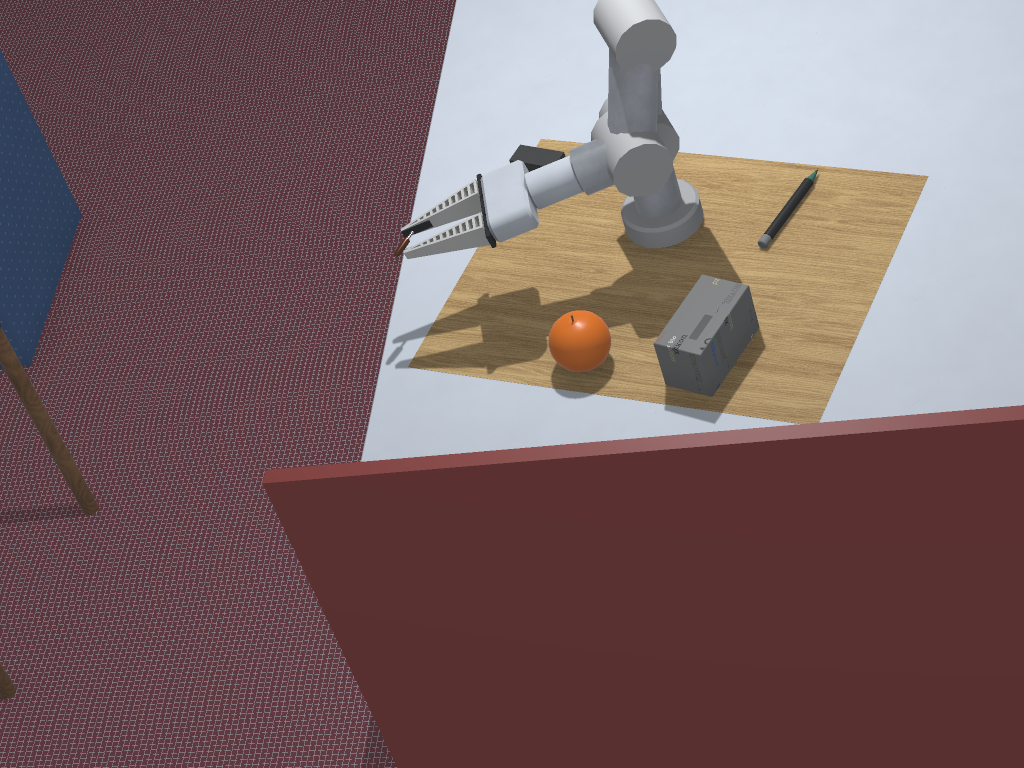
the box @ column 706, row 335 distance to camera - 300 cm
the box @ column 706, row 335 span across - 9 cm
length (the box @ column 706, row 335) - 15 cm
